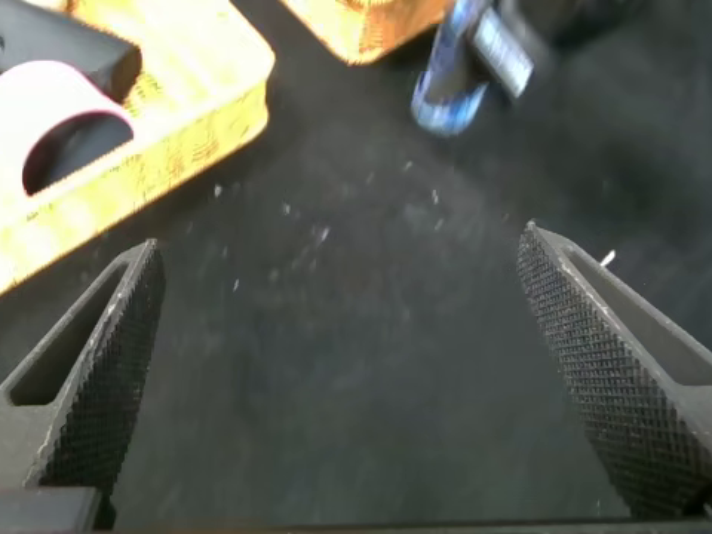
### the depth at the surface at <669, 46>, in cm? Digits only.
53.4

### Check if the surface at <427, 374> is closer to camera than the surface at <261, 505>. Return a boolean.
false

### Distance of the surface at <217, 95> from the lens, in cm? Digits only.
32.6

